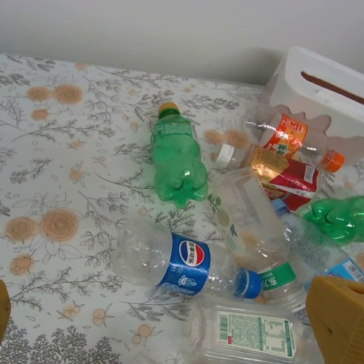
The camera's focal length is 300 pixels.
Does the width of the green bottle @ (177, 155) exceed 5 centimetres? (Y/N)
Y
How far does the green bottle @ (177, 155) lie from the point of view of this shot? Use centimetres.
34
